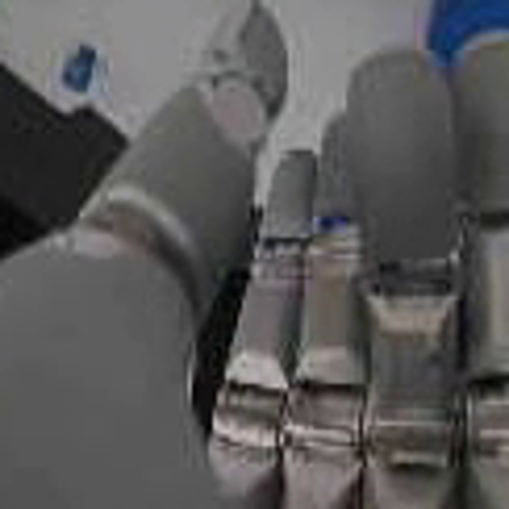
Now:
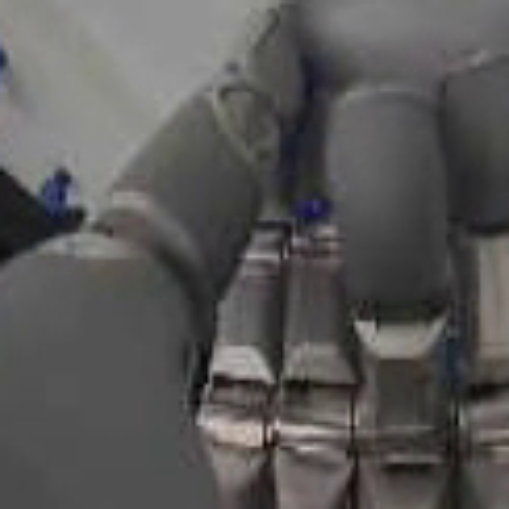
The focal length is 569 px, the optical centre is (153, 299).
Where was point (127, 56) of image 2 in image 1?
out of view
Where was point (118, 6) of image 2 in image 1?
out of view
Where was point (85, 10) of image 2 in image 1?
out of view
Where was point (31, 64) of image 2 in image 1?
out of view
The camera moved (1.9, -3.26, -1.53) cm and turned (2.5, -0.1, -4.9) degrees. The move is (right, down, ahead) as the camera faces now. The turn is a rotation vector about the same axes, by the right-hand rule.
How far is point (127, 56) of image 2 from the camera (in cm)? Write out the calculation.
In image 1: out of view, so can't triangulate
Depth by eye ≈ 16.6 cm
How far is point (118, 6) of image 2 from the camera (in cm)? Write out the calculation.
In image 1: out of view, so can't triangulate
Depth by eye ≈ 14.8 cm
